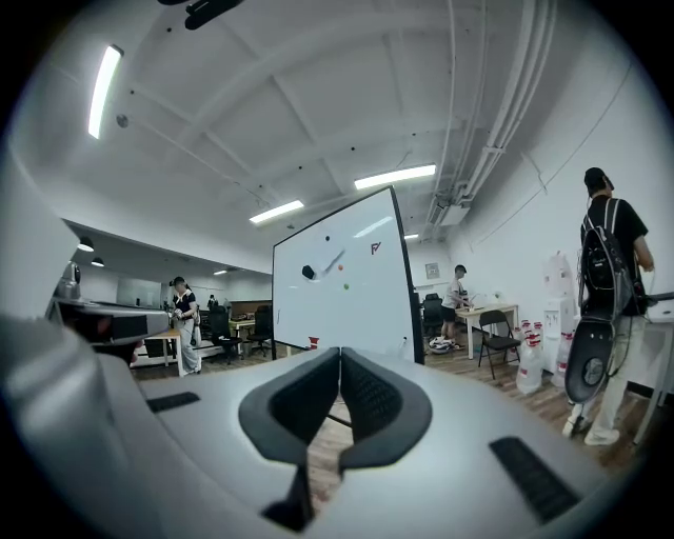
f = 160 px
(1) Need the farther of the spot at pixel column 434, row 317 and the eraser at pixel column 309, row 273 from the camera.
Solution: the spot at pixel column 434, row 317
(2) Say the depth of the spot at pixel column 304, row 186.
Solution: approx. 348.5 centimetres
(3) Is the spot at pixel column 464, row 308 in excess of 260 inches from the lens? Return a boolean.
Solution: false
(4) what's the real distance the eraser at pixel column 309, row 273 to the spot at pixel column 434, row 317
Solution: approx. 366.3 centimetres
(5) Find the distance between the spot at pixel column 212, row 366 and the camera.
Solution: approx. 227.9 centimetres
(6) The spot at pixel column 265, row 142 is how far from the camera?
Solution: approx. 223.6 centimetres
